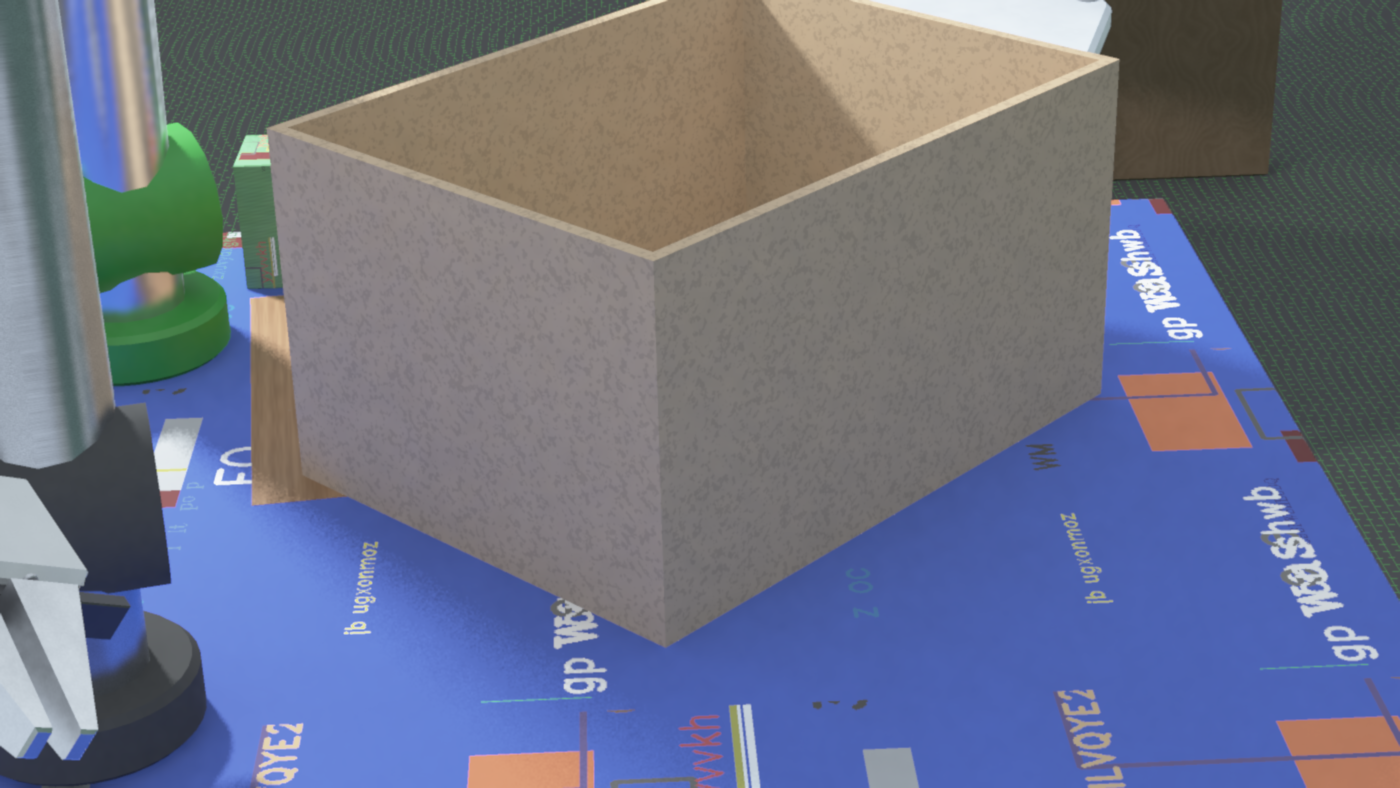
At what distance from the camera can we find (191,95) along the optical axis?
4001 millimetres

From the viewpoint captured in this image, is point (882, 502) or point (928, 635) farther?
point (882, 502)

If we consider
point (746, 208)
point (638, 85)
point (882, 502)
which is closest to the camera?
point (882, 502)

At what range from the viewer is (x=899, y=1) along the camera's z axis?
9.268 ft

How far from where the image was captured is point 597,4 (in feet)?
14.449

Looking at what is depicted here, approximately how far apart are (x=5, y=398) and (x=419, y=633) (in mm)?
274

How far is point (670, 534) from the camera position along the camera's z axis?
1272mm

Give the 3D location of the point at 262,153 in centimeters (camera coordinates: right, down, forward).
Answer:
(-30.4, -16.7, 171.7)

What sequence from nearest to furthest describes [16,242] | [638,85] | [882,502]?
[16,242] → [882,502] → [638,85]

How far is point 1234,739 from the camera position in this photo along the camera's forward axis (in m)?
1.209

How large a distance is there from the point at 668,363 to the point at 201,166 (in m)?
0.493

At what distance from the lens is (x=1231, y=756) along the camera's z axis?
3.924 ft

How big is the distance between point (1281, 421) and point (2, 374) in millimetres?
778

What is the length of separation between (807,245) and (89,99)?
0.511 meters

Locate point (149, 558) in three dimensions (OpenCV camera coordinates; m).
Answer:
(-0.260, 0.078, 1.168)

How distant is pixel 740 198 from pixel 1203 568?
0.482 m

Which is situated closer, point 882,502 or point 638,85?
point 882,502

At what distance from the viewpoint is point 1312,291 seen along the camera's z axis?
3199mm

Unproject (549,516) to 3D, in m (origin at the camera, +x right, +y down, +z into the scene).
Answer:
(-0.081, 0.066, 1.327)

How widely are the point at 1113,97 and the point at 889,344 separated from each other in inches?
8.98

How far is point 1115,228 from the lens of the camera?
180.5 cm

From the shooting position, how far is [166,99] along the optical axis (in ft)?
13.076

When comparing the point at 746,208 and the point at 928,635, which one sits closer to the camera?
the point at 928,635
